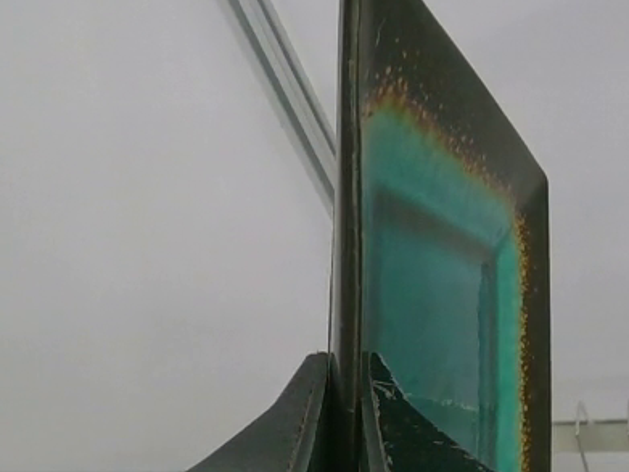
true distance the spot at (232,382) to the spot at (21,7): 0.283 m
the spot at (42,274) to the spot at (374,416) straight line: 0.326 m
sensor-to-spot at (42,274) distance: 0.378 m
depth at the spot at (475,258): 0.212 m
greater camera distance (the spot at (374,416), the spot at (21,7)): The spot at (21,7)
